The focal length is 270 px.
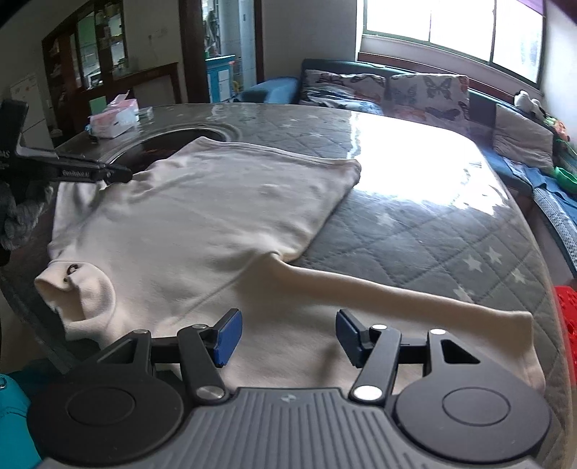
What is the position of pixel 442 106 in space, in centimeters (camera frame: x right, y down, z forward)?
(109.1, -101.9, 147.4)

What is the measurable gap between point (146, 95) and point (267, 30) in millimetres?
1415

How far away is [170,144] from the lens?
0.452m

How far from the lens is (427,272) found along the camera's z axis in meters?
0.213

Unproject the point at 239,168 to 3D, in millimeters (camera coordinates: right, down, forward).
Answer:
(-64, -107, 338)

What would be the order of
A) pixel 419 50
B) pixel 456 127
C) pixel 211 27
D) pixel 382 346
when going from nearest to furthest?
pixel 382 346, pixel 456 127, pixel 419 50, pixel 211 27

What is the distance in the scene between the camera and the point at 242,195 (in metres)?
0.290

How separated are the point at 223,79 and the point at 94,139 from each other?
10.383 ft

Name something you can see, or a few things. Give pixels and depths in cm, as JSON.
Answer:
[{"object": "cream sweater", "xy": [202, 220], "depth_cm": 26.0}, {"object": "pink tissue box", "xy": [113, 121], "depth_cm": 51.4}]

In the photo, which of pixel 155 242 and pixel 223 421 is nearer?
pixel 223 421

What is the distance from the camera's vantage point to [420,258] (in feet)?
0.741

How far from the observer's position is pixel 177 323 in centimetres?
16.7

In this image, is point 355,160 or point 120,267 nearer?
point 120,267

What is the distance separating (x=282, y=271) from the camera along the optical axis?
7.58 inches

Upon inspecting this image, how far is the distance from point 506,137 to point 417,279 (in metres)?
2.116

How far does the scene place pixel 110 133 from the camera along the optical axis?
52.5cm

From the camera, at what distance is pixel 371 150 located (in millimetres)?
397

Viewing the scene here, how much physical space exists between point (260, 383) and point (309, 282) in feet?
0.258
